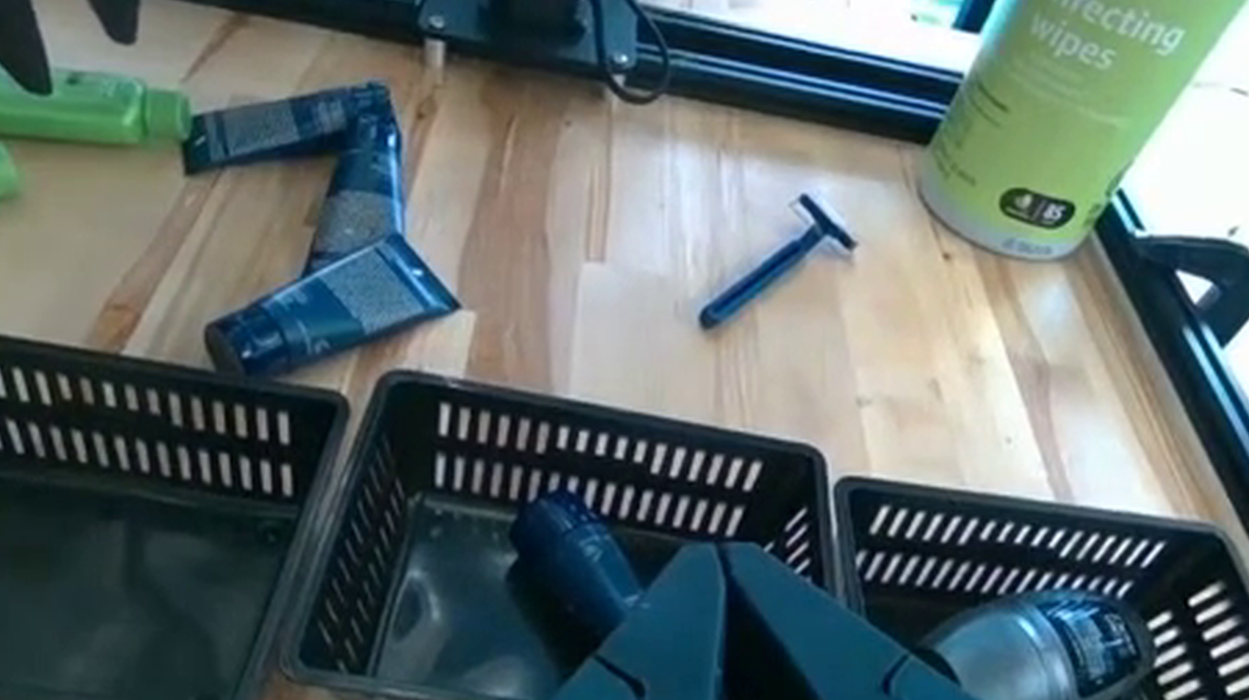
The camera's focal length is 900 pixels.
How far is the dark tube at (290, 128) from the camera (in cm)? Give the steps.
Real size ≈ 8.2 cm
Opposite edges: (184, 147), (359, 116)
Size in pixels = sqrt((359 - 184)^2 + (147 - 116)^2) = 178 px
Distance from the camera = focal length * real size / size in pixels = 900 * 8.2 / 178 = 41.5 cm
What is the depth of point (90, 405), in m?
0.285
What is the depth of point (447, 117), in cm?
48.8
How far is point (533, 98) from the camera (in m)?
0.518
